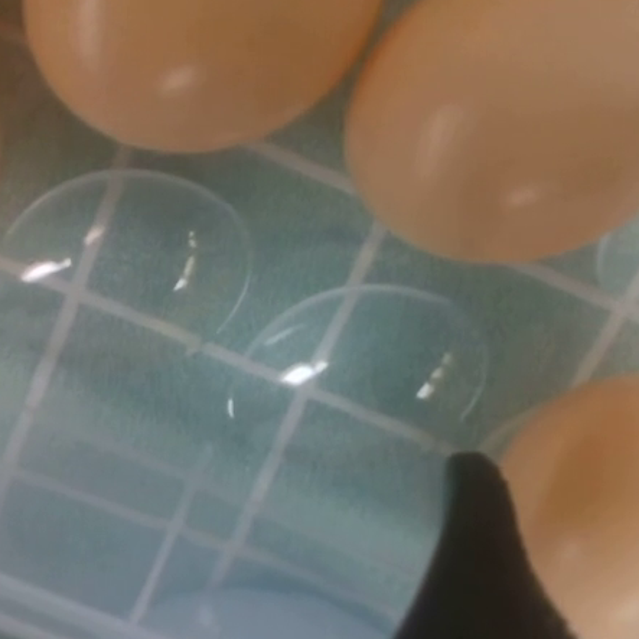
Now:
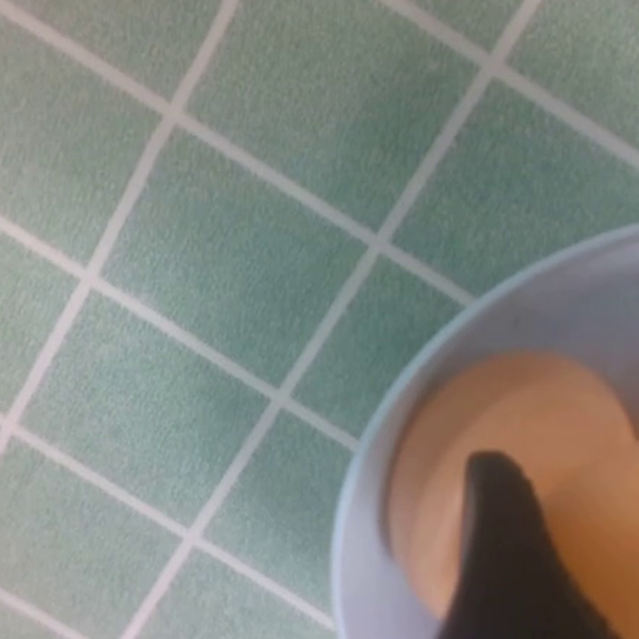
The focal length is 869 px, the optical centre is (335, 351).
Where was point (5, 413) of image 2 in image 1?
out of view
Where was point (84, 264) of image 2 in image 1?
out of view
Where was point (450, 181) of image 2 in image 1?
[12, 559]
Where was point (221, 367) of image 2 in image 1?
out of view
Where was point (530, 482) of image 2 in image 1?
on the gripper
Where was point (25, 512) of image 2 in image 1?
out of view
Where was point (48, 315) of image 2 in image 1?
out of view
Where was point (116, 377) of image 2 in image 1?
out of view
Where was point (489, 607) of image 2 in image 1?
on the gripper
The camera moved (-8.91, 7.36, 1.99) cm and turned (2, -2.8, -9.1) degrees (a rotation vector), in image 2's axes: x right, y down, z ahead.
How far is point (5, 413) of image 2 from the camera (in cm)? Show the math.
Match in image 1: out of view, so can't triangulate
Estimated depth ≈ 19.7 cm
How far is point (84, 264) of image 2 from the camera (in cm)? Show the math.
Match in image 1: out of view, so can't triangulate
Estimated depth ≈ 18.5 cm
